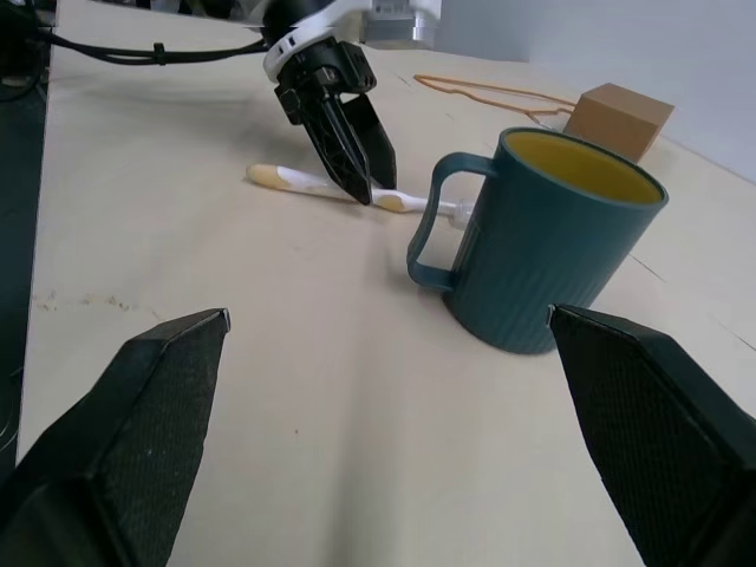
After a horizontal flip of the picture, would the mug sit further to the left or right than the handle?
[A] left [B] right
A
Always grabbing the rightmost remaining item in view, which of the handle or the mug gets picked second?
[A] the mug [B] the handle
B
